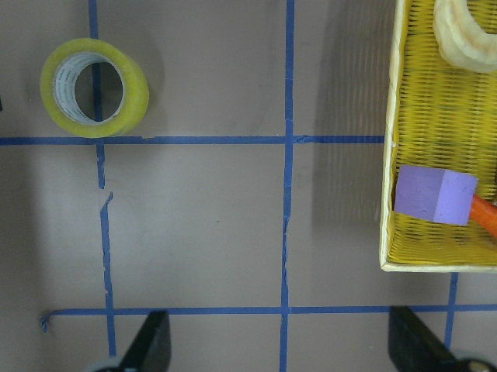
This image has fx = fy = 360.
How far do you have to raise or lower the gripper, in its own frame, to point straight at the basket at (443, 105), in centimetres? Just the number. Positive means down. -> -13.0
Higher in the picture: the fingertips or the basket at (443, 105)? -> the basket at (443, 105)
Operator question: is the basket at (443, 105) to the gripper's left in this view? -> no
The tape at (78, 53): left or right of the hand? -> left
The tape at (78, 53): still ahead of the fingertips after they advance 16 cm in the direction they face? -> yes
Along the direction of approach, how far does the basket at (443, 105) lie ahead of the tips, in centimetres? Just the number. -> 31.1
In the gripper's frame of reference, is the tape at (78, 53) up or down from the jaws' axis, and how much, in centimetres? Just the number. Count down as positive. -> -18.1
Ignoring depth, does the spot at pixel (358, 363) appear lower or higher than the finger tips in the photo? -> lower
